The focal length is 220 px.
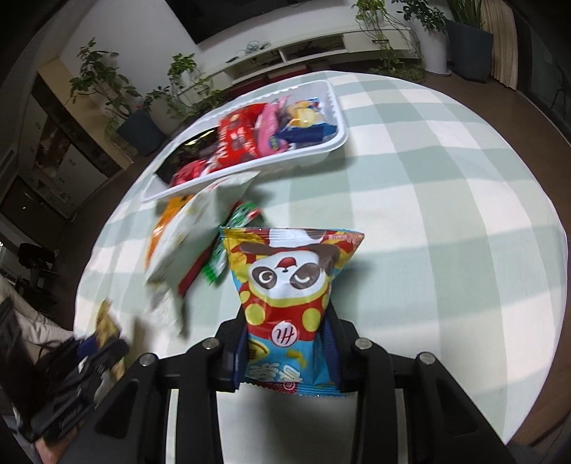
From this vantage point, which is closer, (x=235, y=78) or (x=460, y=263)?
(x=460, y=263)

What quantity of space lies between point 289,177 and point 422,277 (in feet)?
0.489

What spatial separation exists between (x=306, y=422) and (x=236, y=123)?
287 mm

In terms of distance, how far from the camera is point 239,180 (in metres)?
0.176

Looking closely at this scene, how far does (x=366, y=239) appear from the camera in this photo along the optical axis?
15.1 centimetres

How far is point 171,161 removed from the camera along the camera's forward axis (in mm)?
262

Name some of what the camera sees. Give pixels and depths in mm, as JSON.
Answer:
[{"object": "blue-yellow packet", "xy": [303, 125], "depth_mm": 190}, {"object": "blue panda snack bag", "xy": [289, 293], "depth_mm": 95}]

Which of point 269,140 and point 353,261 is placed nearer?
point 353,261

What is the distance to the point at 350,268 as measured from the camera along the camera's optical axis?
0.145 meters

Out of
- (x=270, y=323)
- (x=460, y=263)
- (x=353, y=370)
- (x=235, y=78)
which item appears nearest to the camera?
(x=353, y=370)

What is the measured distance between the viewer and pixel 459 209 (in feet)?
0.428

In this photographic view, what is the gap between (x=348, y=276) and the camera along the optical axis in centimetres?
14.3

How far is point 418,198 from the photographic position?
0.149m

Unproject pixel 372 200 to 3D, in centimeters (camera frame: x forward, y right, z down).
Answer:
(16.4, 6.9, -3.8)

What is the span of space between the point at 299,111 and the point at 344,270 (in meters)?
0.168

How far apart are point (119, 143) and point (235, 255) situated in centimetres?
313.5

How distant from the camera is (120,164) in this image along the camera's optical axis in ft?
7.091

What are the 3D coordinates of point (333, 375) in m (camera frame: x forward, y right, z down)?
(0.074, 0.018, 0.050)
